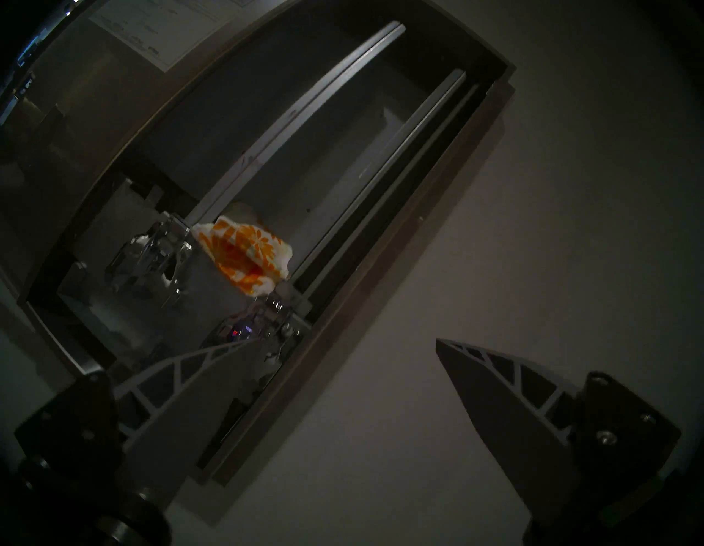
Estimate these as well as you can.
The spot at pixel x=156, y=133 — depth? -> The spot at pixel x=156, y=133 sits about 261 millimetres away.
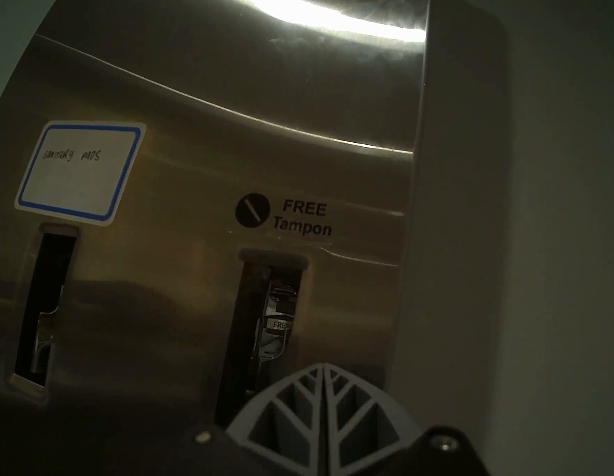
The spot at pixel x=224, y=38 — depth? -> The spot at pixel x=224, y=38 sits about 210 millimetres away.
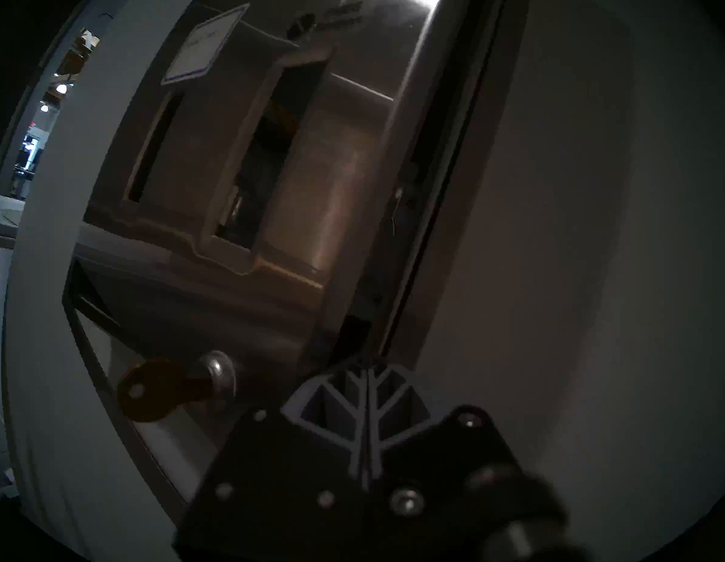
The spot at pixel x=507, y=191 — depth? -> The spot at pixel x=507, y=191 sits about 229 millimetres away.
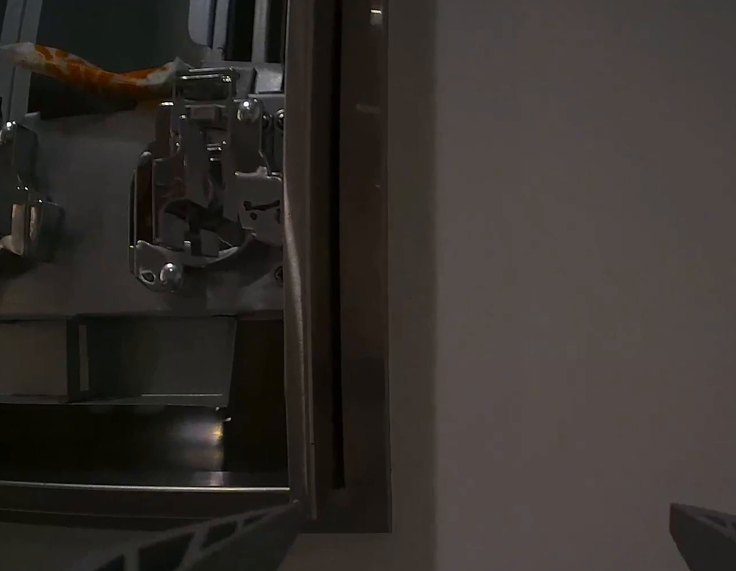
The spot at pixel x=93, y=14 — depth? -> The spot at pixel x=93, y=14 sits about 317 millimetres away.
